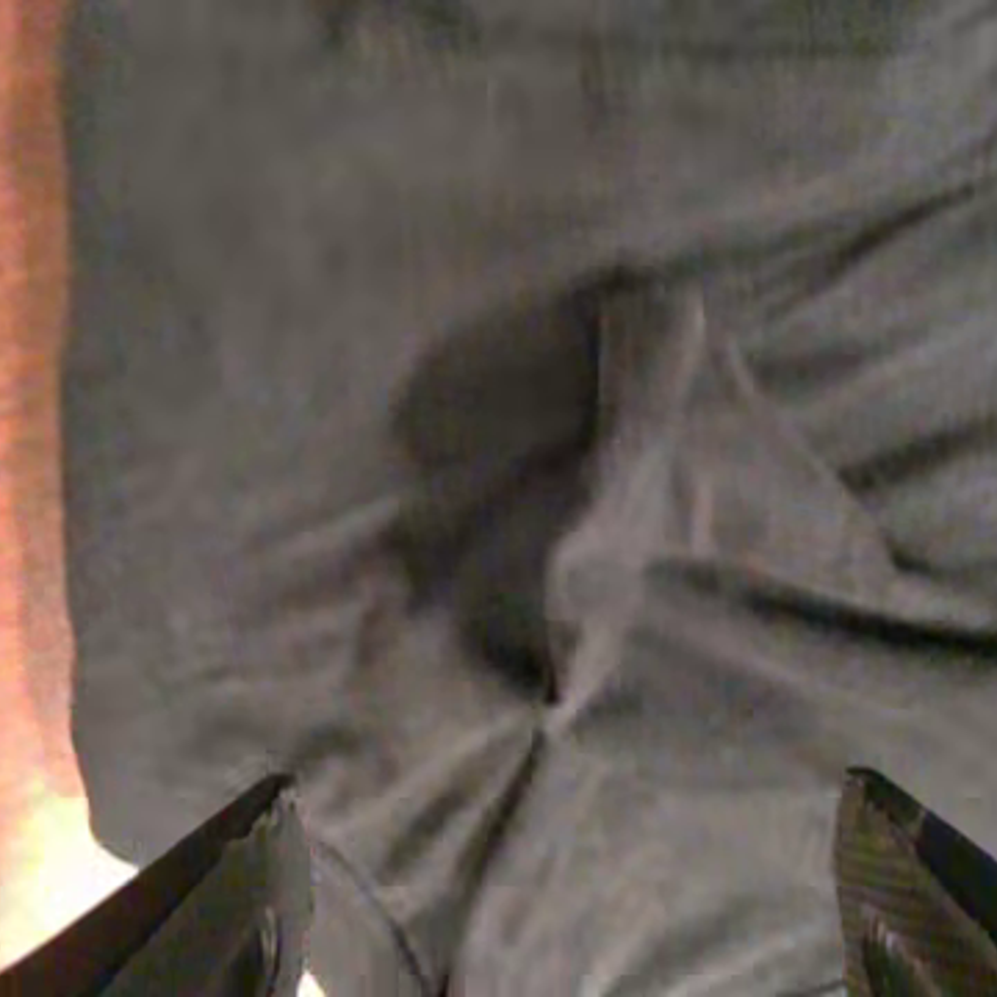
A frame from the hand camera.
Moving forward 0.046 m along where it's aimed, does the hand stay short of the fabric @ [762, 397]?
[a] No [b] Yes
[b]

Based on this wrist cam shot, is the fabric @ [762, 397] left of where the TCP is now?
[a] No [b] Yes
[a]

